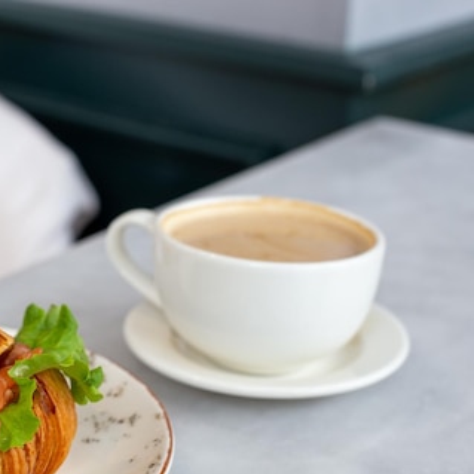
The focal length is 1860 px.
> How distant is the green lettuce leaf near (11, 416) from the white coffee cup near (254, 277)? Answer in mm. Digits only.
185
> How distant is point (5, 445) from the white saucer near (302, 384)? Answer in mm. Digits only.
214
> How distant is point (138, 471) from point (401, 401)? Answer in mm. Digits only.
201
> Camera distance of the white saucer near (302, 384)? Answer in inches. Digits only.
36.8
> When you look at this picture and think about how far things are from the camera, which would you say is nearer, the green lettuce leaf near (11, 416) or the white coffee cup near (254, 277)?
green lettuce leaf
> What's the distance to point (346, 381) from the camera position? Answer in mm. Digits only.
932
